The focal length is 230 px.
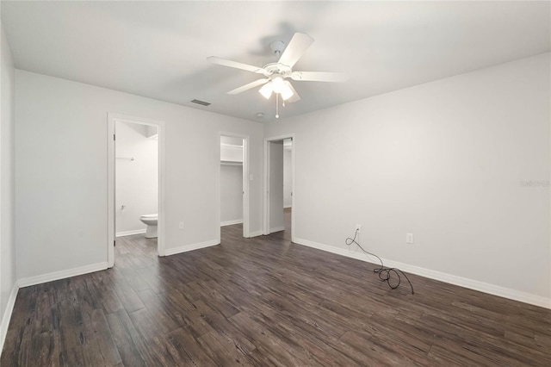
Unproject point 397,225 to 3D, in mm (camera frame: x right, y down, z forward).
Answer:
(1725, 591, 3307)

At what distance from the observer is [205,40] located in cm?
209

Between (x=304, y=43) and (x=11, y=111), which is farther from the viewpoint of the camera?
(x=11, y=111)

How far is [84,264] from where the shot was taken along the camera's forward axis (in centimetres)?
309

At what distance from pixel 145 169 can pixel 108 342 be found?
425 centimetres

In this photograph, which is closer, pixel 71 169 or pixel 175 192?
pixel 71 169

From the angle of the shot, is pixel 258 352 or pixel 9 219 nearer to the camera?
pixel 258 352

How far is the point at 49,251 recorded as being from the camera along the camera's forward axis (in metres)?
2.86

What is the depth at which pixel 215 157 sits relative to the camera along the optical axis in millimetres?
4441

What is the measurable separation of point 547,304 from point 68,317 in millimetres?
4542

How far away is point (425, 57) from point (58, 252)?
4.79m

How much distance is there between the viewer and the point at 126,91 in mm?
3365

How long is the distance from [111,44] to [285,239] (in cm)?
407

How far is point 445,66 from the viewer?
2.57m

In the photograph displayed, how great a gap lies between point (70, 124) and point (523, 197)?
17.4ft

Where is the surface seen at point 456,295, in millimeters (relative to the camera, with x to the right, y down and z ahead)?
(1979, 1217, 2549)

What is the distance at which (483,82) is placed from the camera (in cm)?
262

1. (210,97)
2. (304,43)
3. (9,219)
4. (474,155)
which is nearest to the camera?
(304,43)

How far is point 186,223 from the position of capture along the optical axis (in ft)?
13.4

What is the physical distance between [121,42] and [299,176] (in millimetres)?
3288

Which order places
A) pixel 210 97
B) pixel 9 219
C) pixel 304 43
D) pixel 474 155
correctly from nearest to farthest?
pixel 304 43, pixel 9 219, pixel 474 155, pixel 210 97

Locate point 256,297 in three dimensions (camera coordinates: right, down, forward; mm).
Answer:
(-206, 1215, 2486)

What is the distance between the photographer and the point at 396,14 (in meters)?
1.75
